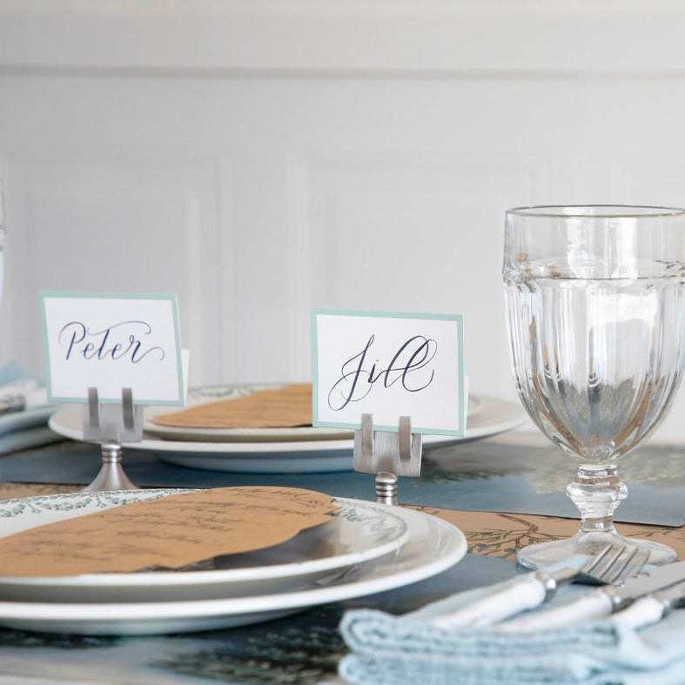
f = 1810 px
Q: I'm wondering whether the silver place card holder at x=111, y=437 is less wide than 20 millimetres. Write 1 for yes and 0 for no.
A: 0
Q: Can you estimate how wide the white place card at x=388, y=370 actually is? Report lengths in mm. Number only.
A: 81
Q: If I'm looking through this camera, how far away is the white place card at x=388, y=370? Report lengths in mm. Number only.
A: 963
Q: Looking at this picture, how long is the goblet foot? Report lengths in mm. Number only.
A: 74
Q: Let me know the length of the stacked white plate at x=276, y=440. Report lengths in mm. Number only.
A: 294
